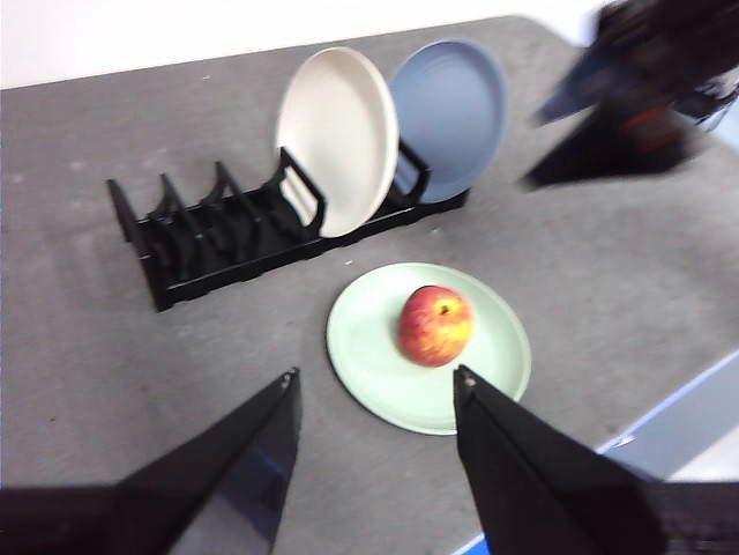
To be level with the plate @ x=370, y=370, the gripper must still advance 33 cm.
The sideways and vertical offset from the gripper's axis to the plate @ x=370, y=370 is 1 cm left and 19 cm down.
